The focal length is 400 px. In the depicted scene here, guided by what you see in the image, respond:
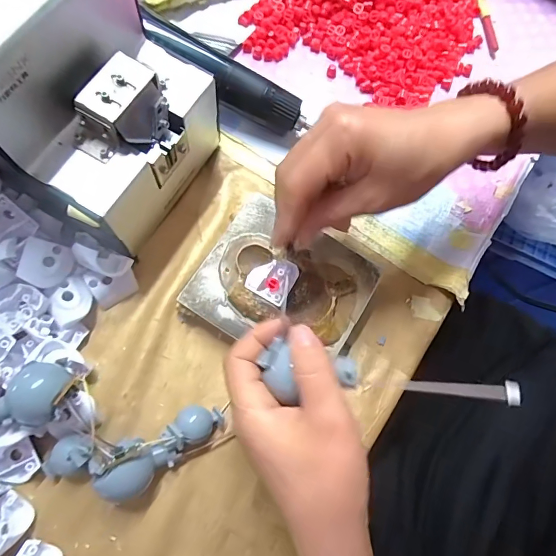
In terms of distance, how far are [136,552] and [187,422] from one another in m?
0.087

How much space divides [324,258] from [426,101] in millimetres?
192

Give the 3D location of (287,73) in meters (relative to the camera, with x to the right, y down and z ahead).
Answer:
(0.009, -0.196, 0.386)

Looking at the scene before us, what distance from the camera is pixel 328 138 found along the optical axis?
7.96 inches

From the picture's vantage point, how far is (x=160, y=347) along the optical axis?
0.295 meters

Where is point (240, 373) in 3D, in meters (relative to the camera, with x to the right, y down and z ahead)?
(-0.020, 0.051, 0.214)

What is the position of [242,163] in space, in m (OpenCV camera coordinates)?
(-0.031, -0.097, 0.344)

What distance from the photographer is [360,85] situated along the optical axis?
1.225 ft

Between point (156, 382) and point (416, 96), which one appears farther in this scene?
point (416, 96)

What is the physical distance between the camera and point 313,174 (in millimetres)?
209

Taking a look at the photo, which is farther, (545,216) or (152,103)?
(545,216)

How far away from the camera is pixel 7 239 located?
0.904 ft

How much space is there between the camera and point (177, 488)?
0.883 feet

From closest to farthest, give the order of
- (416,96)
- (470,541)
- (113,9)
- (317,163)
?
(317,163) < (113,9) < (470,541) < (416,96)

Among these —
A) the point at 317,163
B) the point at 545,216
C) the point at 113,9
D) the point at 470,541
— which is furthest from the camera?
the point at 545,216

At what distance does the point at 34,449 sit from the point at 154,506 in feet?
0.283

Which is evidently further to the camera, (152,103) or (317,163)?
(152,103)

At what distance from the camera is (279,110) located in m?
0.335

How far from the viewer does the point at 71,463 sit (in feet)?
0.804

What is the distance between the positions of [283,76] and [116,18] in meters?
0.164

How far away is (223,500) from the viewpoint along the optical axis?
0.882ft

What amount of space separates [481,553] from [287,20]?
47.1cm

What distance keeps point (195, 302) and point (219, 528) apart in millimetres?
150
